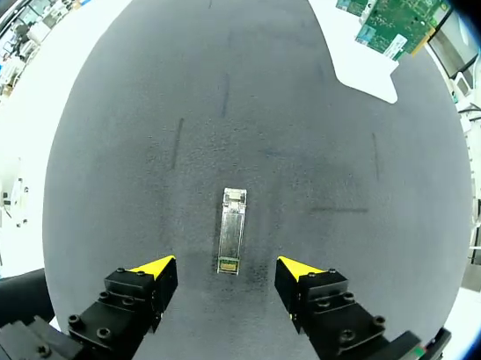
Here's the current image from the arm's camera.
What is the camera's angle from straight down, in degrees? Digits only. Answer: 9
